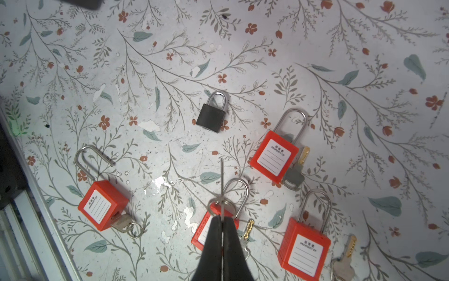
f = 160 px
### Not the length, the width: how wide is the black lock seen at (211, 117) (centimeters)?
3.1 centimeters

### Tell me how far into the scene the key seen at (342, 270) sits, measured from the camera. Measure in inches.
6.8 inches

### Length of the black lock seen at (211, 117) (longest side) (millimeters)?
53 millimeters

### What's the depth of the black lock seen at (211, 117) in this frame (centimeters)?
20.2 centimeters

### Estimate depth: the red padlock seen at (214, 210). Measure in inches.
7.0 inches

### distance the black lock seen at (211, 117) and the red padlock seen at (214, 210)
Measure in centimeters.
10.3 centimeters

